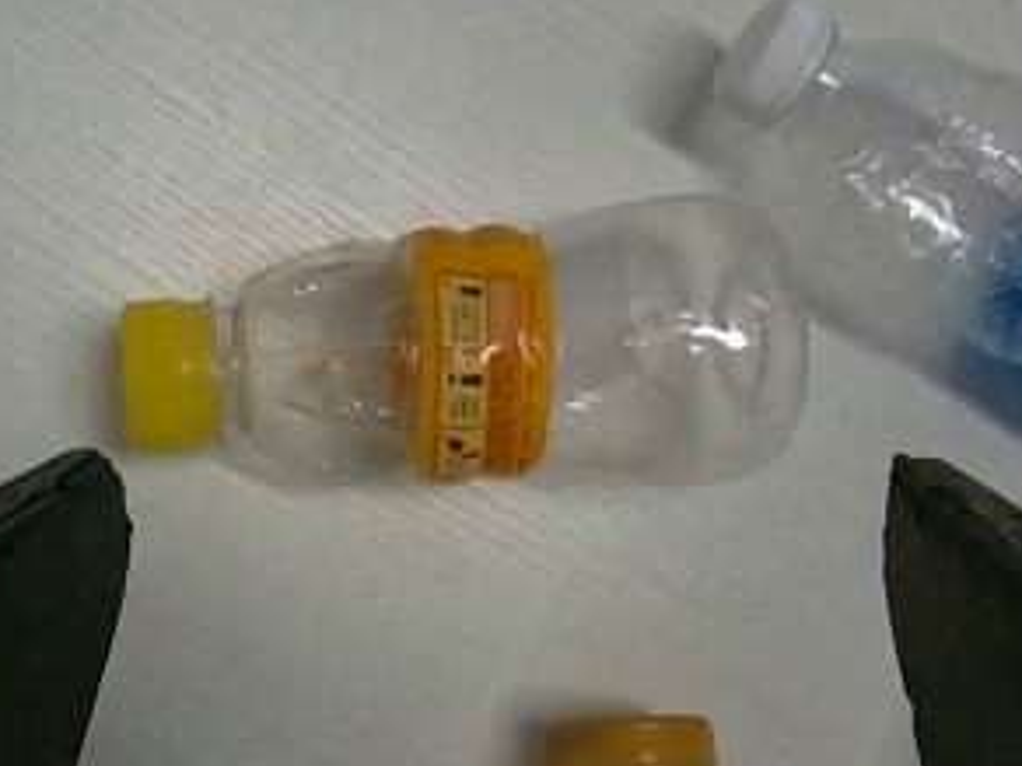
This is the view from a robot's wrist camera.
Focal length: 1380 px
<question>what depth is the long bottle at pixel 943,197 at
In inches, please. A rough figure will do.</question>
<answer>13 inches</answer>
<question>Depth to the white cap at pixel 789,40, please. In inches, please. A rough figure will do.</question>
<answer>13 inches</answer>
